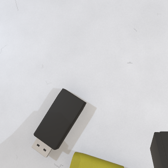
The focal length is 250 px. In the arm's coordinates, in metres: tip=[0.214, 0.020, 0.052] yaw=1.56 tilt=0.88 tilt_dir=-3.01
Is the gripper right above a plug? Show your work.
Plug: pixel (57, 122)
Where the gripper would land if lowered straight down: (93, 131)
Error right in the picture ≈ -0.025 m
Error up in the picture ≈ 0.007 m
Picture right, in the arm's axes = (cos(yaw), sin(yaw)) = (cos(1.56), sin(1.56)) = (0.011, 1.000)
Picture up, in the arm's axes = (-sin(yaw), cos(yaw)) = (-1.000, 0.011)
Move = error right × picture right + error up × picture up = -0.025 × (0.011, 1.000) + 0.007 × (-1.000, 0.011) = (-0.007, -0.025) m
Goal = tip + move = (0.214, 0.020) + (-0.007, -0.025) = (0.207, -0.005) m
Distance to move = √((-0.007)² + (-0.025)²) = 0.026 m
Lined up (within 0.02 m)? 0.026 ≥ 0.02, so no
